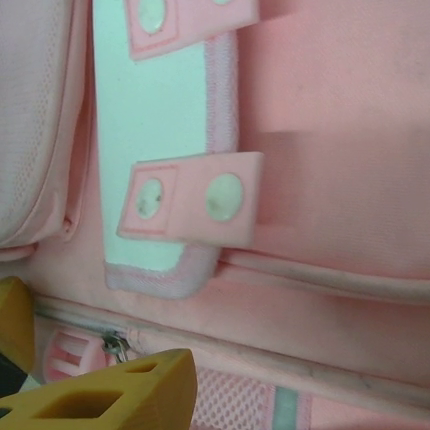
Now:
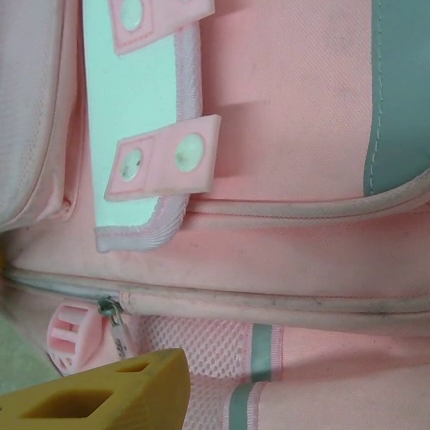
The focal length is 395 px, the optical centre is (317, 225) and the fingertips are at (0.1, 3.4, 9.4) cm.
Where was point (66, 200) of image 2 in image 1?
[67, 220]
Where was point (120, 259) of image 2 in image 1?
[131, 296]
